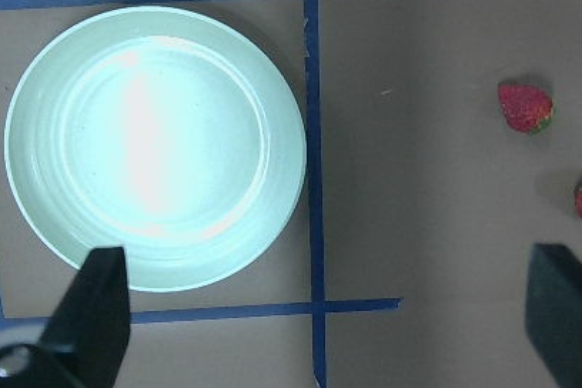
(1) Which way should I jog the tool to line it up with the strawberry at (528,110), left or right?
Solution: Right.
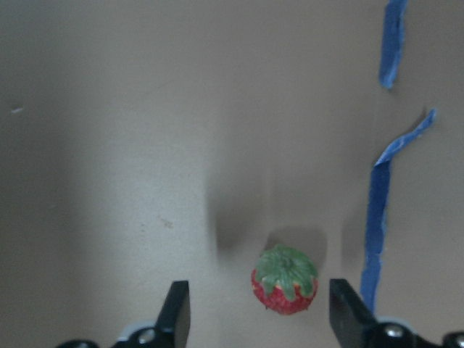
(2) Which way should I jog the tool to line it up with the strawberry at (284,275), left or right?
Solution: Right.
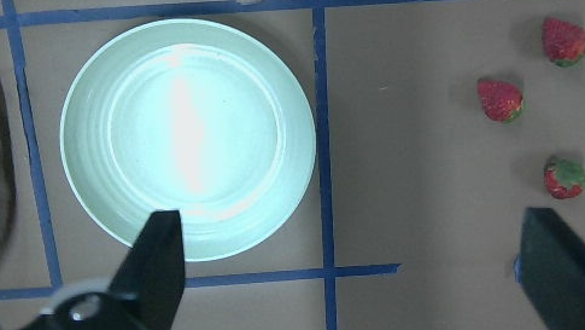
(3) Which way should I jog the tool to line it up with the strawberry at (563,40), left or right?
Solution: Right.
